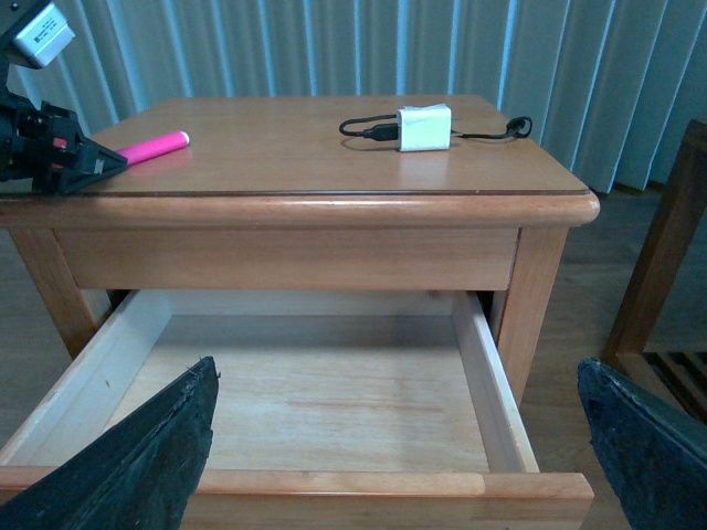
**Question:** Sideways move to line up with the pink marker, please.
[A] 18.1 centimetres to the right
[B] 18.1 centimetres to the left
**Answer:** B

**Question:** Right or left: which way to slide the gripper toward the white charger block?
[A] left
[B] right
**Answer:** B

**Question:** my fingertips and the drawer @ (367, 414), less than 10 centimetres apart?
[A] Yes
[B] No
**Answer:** B

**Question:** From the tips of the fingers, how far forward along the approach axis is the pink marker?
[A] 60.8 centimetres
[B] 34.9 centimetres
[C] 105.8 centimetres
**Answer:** B

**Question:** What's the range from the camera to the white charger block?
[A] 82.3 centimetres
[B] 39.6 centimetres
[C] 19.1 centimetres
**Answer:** B

